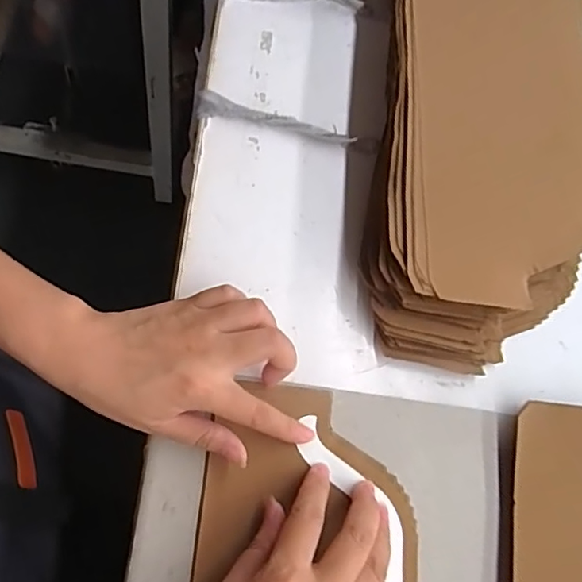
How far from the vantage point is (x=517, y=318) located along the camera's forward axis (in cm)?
41.8

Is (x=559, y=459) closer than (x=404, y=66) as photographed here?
Yes

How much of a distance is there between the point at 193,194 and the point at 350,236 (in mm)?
120

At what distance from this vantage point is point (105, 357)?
1.027 feet

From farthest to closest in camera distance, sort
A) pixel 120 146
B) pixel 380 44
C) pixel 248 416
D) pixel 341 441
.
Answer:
1. pixel 120 146
2. pixel 380 44
3. pixel 341 441
4. pixel 248 416

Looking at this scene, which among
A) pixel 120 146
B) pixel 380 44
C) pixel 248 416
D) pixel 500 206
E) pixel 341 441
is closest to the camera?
pixel 248 416

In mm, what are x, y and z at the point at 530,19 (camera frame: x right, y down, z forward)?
(181, -209, 469)

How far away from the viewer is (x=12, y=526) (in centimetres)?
36.8

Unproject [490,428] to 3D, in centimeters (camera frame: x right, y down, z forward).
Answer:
(13.2, 9.4, 39.3)

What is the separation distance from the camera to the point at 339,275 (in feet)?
1.344

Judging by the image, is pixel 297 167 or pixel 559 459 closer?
pixel 559 459

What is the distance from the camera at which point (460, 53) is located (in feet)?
1.456

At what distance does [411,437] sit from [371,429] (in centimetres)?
2.8

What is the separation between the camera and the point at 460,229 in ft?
1.277

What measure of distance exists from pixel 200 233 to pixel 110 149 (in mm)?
748

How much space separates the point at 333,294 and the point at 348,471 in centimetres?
12.2

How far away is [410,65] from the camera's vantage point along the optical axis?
424 millimetres

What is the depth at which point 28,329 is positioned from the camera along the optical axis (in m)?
0.310

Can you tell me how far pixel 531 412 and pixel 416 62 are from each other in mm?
259

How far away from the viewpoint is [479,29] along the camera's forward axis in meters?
0.457

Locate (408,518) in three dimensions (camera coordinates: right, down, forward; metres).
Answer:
(0.073, 0.146, 0.359)

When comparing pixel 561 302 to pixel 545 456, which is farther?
pixel 561 302

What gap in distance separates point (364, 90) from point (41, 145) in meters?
0.788
